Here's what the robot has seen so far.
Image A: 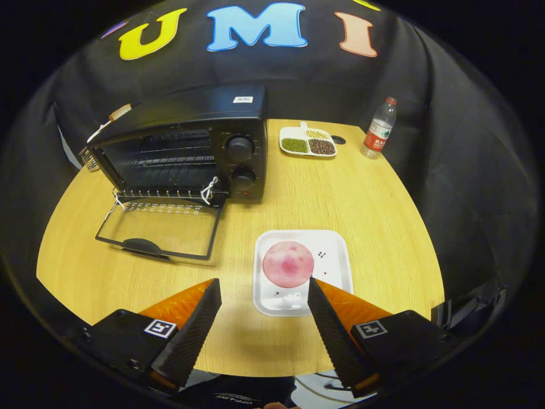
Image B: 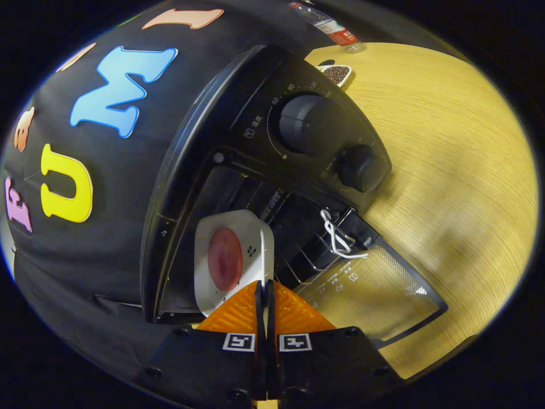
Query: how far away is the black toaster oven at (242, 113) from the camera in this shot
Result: Maybe 76 mm.
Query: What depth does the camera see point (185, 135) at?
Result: Approximately 75 mm.
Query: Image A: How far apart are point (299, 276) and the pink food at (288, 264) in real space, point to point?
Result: 29 mm
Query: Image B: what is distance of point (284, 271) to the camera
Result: Approximately 204 mm.
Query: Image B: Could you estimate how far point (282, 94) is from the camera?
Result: It's 76 mm away.
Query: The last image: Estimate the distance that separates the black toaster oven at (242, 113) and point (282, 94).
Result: Around 24 mm, point to point.
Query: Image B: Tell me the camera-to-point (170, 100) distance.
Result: Estimated at 386 mm.
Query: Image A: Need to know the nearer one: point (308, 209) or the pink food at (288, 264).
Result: The nearer one is the pink food at (288, 264).
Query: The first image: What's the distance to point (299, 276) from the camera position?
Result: I'd estimate 263 mm.
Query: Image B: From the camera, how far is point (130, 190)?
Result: The depth is 454 mm.
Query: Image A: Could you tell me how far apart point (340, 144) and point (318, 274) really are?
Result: Roughly 475 mm in a straight line.
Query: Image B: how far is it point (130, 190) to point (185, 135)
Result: I get 562 mm.
